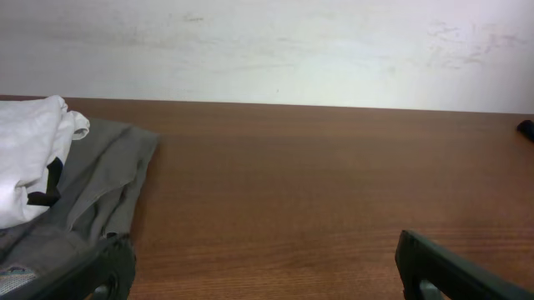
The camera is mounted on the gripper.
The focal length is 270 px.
> How much do the fingers need to go left or right to get in line with the white fabric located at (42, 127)? No need to be exact. Say it as you would aloud.
left by twenty-five centimetres
> From the camera, how far is the white fabric? No need to be exact. Say it as you would aloud.
thirty centimetres
